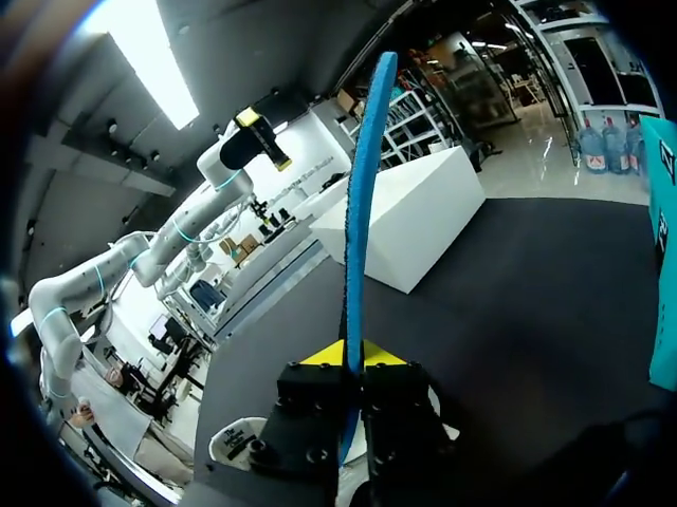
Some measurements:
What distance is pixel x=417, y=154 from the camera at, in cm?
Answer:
391 cm
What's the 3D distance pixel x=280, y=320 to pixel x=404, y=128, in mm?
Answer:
4102 mm
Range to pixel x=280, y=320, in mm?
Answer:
622 mm
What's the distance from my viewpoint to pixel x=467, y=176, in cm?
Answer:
40 cm
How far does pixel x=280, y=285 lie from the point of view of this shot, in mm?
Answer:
1096 mm
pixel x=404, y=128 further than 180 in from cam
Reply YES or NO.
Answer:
NO
